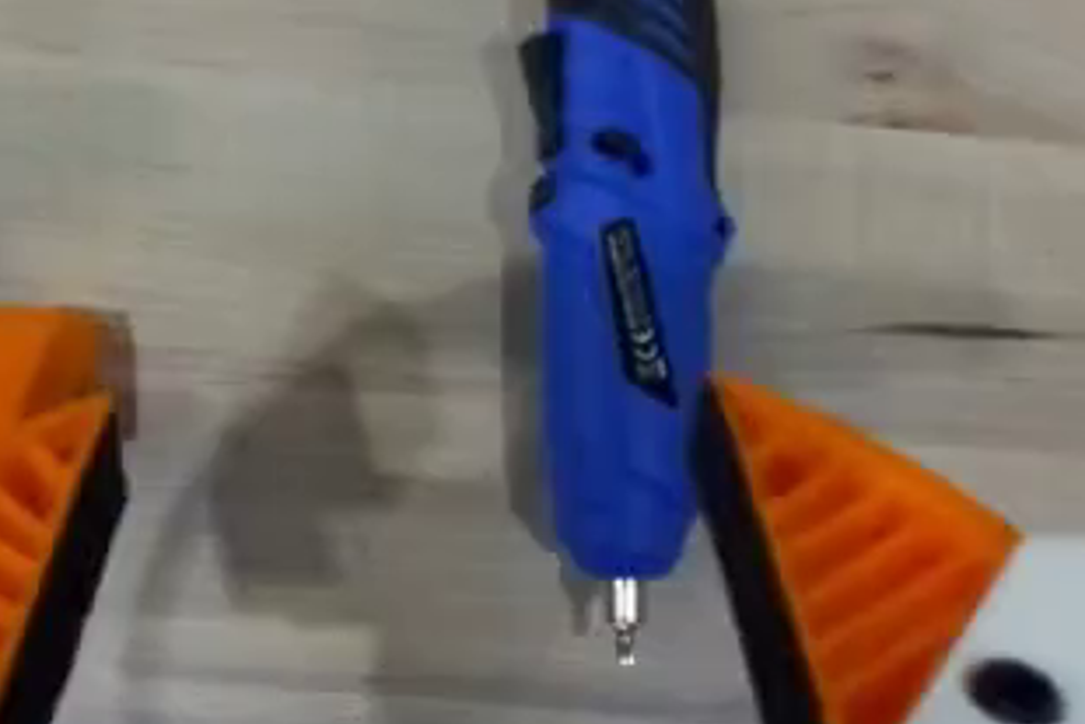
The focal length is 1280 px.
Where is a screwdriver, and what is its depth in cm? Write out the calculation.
Pixel: (621, 57)
Endpoints: (539, 253), (731, 241)
Size in pixels = √((731 - 539)² + (253 - 241)²) = 192 px
Physical size ≈ 5.3 cm
Distance from the camera = focal length · physical size / size in pixels = 1280 · 5.3 / 192 = 35.3 cm
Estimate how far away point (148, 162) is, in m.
0.38
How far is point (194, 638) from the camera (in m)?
0.38
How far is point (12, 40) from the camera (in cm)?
38.2
